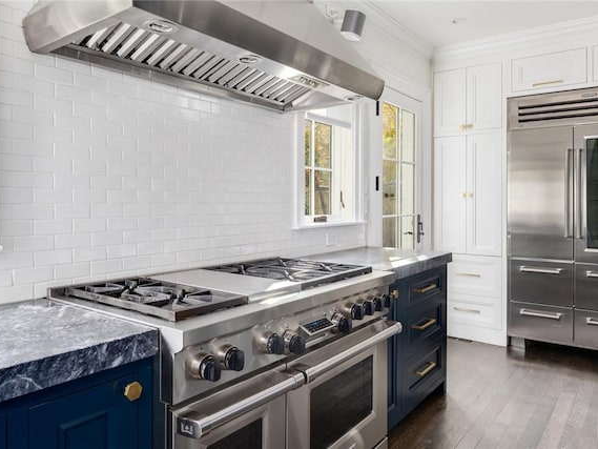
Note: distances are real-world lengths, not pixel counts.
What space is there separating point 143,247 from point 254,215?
75 centimetres

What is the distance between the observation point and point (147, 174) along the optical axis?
6.78 ft

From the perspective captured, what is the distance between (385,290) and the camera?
236cm

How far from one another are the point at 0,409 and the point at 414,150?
3.93 metres

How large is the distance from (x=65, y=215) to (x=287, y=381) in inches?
39.3

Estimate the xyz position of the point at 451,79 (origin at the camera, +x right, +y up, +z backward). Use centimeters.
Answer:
(142, 135, -449)

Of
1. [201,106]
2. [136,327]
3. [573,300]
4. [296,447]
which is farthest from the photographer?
[573,300]

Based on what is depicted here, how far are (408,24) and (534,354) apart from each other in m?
2.92

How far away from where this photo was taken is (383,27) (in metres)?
3.74

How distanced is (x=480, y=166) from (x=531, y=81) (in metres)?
0.81

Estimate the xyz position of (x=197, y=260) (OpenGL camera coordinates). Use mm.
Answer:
(-487, -171, -2319)

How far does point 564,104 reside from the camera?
3926 millimetres

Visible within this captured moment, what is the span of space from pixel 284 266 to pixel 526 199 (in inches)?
104

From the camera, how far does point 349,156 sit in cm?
350

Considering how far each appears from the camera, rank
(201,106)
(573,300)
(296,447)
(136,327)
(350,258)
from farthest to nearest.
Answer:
(573,300) > (350,258) > (201,106) > (296,447) > (136,327)

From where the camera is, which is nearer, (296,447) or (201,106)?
(296,447)

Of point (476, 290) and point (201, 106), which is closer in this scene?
point (201, 106)

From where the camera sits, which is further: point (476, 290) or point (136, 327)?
point (476, 290)

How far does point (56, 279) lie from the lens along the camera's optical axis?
175 cm

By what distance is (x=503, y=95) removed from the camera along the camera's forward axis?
4201mm

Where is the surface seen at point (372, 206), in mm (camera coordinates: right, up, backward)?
(566, 137, -3706)

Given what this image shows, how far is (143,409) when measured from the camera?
1.30 m

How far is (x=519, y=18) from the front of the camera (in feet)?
12.5
